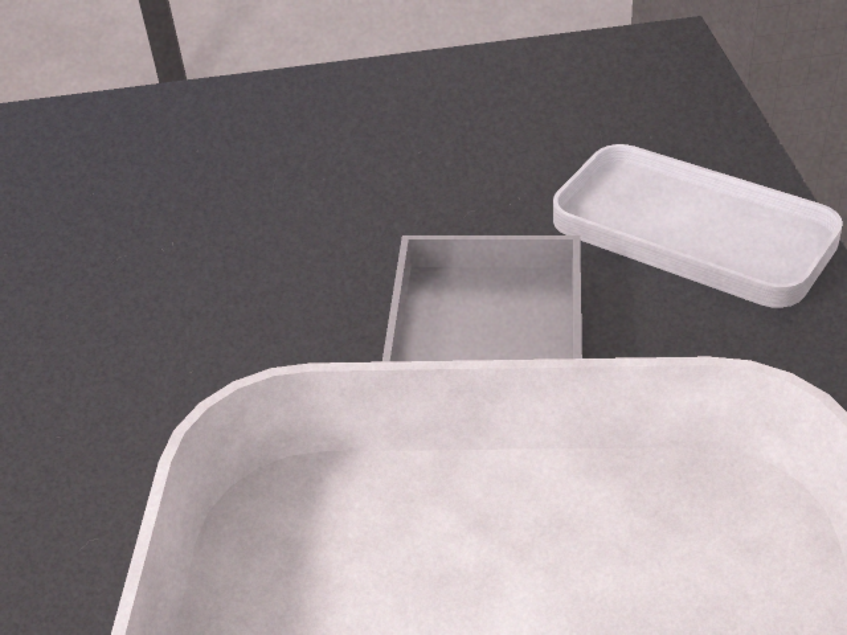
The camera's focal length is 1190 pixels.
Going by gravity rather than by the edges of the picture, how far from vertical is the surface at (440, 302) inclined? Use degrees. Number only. 90
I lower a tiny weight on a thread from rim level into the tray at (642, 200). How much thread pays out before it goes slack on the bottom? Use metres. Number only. 0.011
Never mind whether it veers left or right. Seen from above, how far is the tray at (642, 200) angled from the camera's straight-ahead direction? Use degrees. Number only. 51
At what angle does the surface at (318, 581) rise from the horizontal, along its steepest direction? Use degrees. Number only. 0
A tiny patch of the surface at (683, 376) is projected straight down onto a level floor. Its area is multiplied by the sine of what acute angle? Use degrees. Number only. 0
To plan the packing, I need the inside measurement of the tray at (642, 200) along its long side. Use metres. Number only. 0.137
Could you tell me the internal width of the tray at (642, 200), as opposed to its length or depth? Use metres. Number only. 0.070
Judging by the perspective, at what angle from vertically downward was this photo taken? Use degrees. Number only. 48
